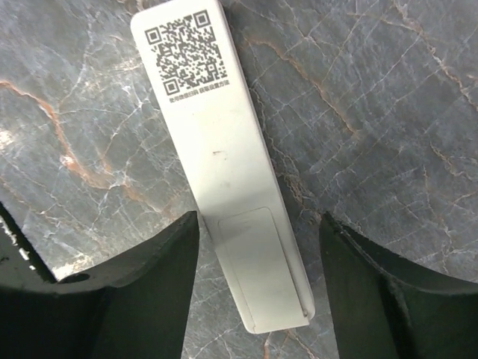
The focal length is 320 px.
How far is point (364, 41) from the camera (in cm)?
14.0
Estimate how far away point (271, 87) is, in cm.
14.6
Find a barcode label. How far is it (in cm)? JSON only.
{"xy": [181, 40], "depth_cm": 12.2}
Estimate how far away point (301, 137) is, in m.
0.151
